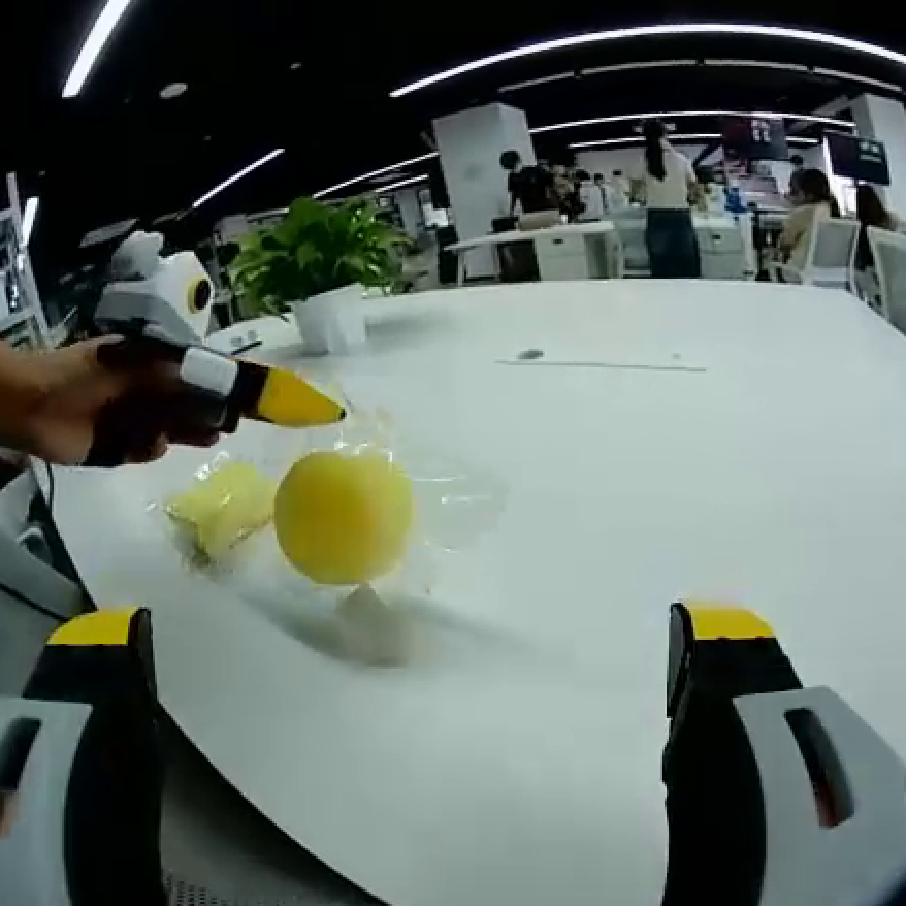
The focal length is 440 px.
the rounded yellow sample @ (341,506) breadth (centimeters): 8.1
distance from camera to the rounded yellow sample @ (341,506) (centimeters): 23.4
distance the potted plant @ (314,263) to the rounded yellow sample @ (341,506) (centimeters): 67.0
the potted plant @ (314,263) camera range (centimeters): 78.5
